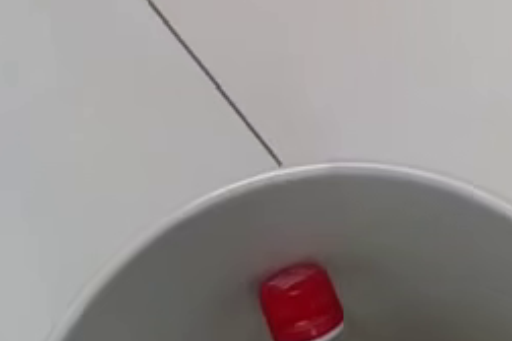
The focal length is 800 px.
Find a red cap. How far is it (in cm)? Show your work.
Pixel: (295, 305)
Edge pixels: (288, 266), (312, 339)
Size in pixels = √((312 − 288)² + (339 − 266)²) = 77 px
Physical size ≈ 3.2 cm
Distance = focal length × physical size / size in pixels = 800 × 3.2 / 77 = 33.2 cm
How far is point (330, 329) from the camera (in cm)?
31.8
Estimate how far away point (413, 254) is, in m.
0.315
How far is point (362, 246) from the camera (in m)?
0.320
